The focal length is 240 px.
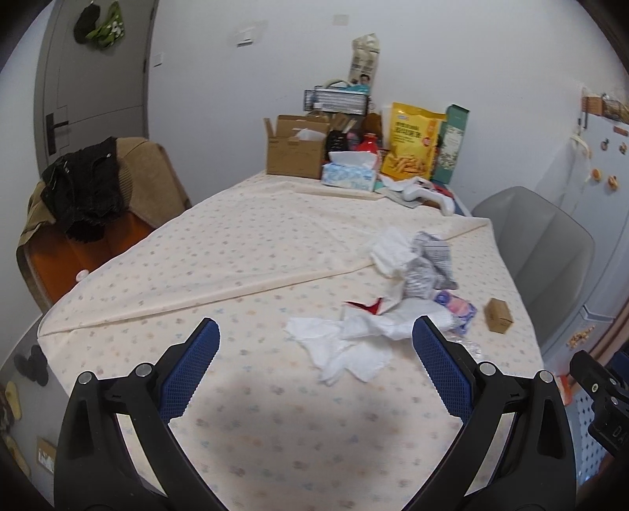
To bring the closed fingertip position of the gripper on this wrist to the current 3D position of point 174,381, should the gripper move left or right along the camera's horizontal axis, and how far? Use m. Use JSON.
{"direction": "left", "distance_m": 0.047}

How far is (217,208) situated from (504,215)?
2.716 ft

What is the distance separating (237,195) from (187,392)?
511mm

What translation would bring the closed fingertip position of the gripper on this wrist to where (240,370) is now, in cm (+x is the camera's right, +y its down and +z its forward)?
(-7.1, 7.9, 7.4)

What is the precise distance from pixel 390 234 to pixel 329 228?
12.5cm

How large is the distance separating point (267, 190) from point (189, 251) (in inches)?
10.37

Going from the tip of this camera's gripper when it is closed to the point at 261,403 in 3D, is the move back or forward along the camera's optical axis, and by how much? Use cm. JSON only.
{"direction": "forward", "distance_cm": 4.9}

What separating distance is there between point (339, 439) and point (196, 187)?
1.577m

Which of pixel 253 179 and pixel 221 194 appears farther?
pixel 253 179

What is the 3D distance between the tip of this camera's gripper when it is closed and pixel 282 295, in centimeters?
17.2

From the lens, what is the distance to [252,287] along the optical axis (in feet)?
0.946

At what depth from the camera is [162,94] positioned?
43.07 inches

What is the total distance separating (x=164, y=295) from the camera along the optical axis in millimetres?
246

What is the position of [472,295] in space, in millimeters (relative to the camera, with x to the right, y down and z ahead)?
(254, 71, 324)

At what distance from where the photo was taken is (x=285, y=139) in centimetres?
63.1

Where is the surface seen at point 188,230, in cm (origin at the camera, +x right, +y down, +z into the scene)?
(-22.5, -3.7, 39.2)

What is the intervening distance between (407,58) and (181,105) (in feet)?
4.194

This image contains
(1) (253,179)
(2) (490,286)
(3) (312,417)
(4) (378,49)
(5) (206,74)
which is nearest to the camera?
(3) (312,417)

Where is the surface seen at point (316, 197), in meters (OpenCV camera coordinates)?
(0.004, -0.129, 0.561)

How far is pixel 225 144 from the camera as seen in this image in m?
1.188

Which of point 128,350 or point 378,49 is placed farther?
point 378,49

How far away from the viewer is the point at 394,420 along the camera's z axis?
0.173 meters

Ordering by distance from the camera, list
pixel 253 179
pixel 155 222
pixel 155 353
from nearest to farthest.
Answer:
pixel 155 353 < pixel 155 222 < pixel 253 179

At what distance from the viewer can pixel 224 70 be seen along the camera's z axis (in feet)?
3.127

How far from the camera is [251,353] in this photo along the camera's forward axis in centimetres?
22.2

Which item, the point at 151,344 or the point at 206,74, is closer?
the point at 151,344

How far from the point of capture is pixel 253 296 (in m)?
0.289
